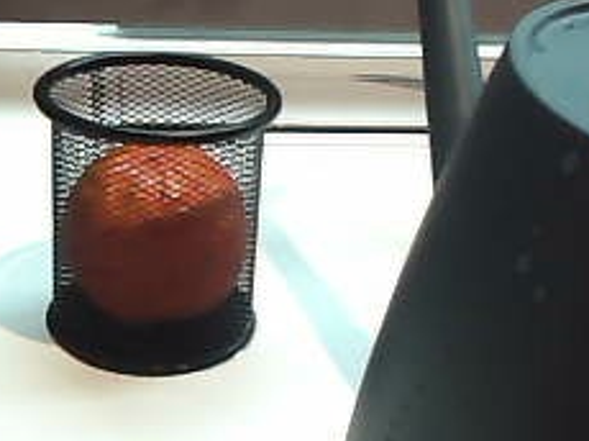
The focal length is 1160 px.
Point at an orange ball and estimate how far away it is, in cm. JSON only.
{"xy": [157, 232], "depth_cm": 41.3}
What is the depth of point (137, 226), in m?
0.41
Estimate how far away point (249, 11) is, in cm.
76.1
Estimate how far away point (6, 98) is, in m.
0.69
